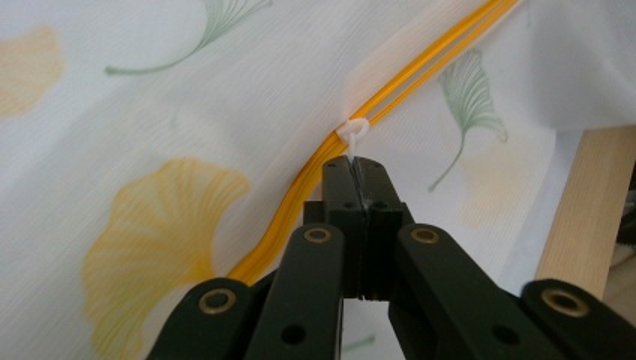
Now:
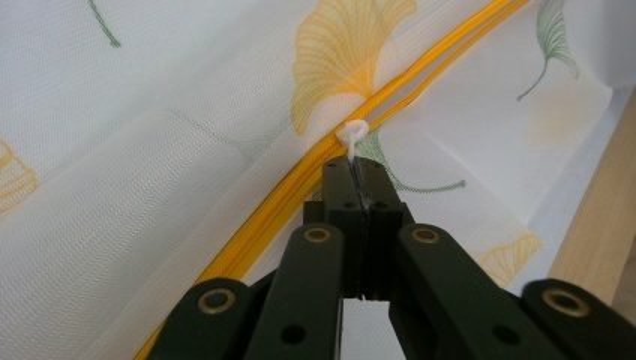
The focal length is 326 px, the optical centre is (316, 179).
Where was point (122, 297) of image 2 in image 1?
out of view
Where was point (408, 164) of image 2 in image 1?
hidden
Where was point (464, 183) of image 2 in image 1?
hidden
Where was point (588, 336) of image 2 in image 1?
on the gripper
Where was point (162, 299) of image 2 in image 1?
out of view
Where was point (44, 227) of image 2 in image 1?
out of view
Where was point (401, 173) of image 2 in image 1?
hidden
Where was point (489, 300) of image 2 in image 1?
on the gripper
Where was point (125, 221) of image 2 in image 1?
out of view
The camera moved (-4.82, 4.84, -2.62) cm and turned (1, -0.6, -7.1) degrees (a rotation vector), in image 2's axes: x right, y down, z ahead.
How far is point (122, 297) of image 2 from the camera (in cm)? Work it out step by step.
Match in image 1: out of view, so can't triangulate
Depth by eye: about 8.7 cm
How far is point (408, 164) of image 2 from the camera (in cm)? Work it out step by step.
Match in image 1: hidden, so can't triangulate
Depth by eye: about 14.6 cm
